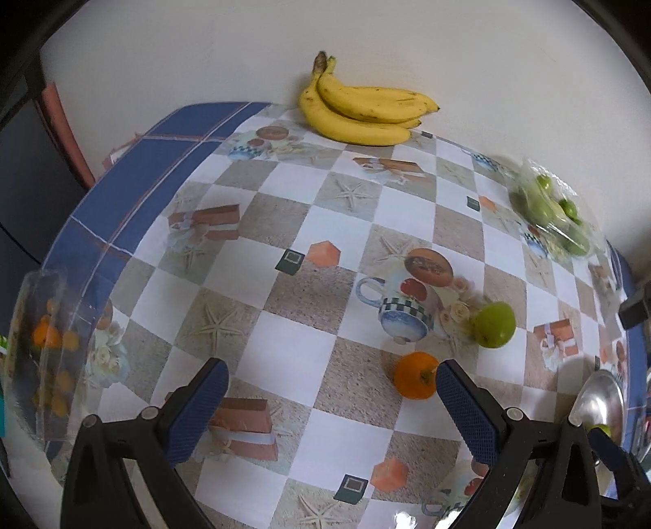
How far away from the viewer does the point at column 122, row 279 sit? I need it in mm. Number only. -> 209
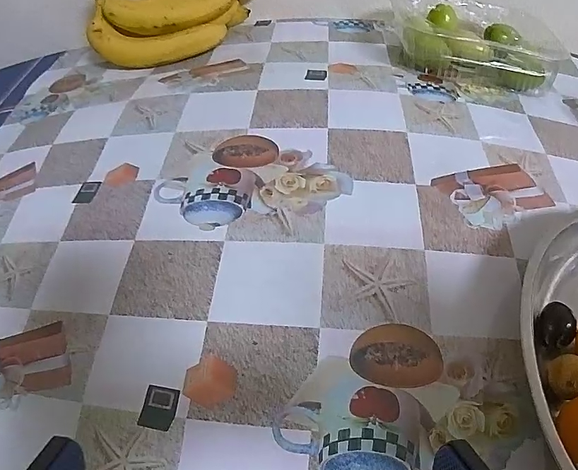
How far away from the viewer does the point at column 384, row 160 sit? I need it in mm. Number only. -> 335
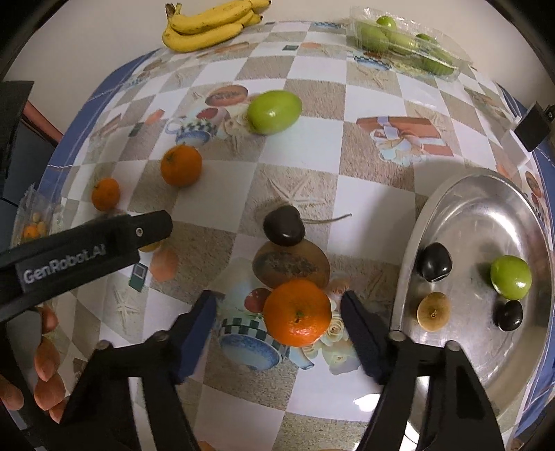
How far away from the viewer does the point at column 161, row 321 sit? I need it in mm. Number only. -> 147
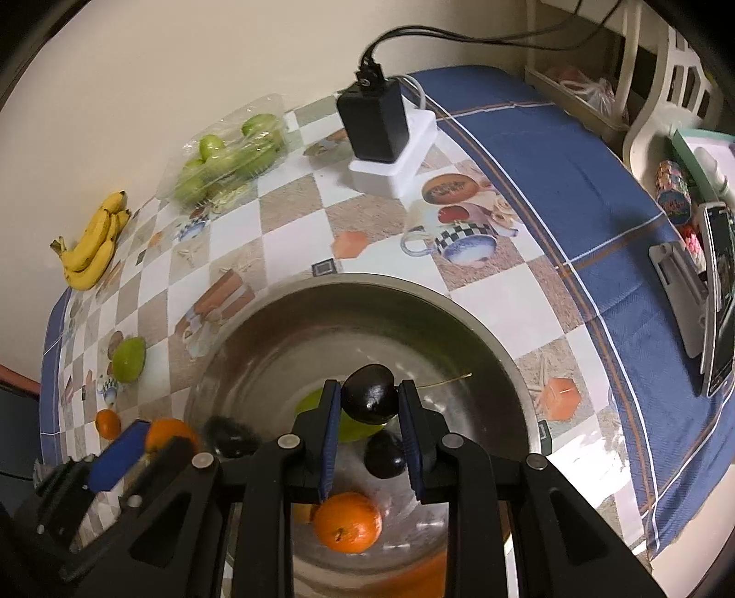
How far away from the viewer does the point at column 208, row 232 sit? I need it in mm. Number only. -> 278
